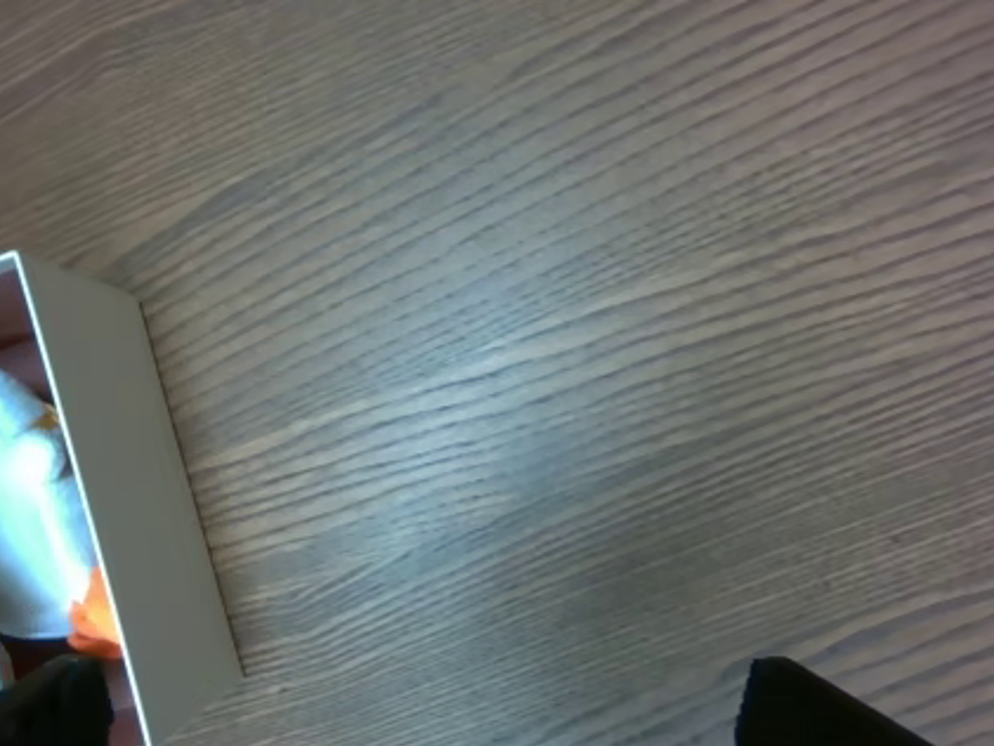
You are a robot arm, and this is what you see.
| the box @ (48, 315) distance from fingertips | 25.2 cm. |
